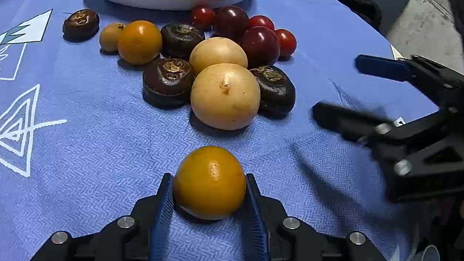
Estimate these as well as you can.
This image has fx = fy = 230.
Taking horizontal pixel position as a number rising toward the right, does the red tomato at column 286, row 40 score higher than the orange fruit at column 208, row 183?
Yes.
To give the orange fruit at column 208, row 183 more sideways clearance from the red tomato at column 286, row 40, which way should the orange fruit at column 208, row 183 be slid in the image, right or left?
Left.
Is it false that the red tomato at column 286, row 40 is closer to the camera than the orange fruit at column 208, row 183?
Yes.
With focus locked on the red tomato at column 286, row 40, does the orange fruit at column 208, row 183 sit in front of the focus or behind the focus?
In front of the focus.
